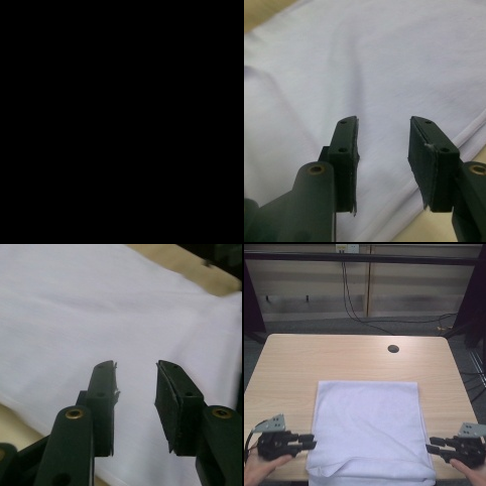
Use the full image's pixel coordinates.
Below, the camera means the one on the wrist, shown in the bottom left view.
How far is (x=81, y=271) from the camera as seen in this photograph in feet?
0.977

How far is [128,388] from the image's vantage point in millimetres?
205

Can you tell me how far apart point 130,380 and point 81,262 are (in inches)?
8.02

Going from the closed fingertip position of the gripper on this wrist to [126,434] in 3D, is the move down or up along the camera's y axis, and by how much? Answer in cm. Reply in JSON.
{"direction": "down", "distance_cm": 4.9}

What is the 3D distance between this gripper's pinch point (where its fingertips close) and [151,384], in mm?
108

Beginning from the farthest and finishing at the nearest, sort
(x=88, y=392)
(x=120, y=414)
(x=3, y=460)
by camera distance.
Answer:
(x=120, y=414) → (x=88, y=392) → (x=3, y=460)

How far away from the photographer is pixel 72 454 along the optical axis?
0.054 meters

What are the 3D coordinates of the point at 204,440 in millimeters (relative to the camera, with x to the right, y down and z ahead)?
(25, 23, 67)

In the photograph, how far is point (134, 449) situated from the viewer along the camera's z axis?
0.171 m

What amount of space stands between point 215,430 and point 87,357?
163 millimetres

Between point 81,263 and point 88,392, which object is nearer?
point 88,392

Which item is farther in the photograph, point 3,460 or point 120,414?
point 120,414

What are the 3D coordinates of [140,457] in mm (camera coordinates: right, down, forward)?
(15, 71, 168)

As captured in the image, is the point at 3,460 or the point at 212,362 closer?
the point at 3,460

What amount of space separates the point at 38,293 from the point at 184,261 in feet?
1.118

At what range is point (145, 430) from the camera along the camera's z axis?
7.25 inches

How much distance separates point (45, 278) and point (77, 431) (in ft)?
0.813

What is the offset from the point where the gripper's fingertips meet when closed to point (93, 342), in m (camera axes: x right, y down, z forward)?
(-0.036, -0.030, 0.114)

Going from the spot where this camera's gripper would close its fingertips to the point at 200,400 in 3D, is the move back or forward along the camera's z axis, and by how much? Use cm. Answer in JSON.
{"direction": "back", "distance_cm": 4.0}

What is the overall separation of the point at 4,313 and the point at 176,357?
0.190 m

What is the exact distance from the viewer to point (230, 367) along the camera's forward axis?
0.281 meters

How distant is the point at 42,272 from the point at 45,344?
11.7 cm

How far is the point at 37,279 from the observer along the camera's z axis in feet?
0.835

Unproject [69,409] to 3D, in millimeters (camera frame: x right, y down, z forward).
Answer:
(-17, 15, 72)

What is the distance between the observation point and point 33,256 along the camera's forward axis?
0.282 meters

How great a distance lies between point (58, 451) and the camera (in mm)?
55

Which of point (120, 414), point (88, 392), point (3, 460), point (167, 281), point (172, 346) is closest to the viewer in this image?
point (3, 460)
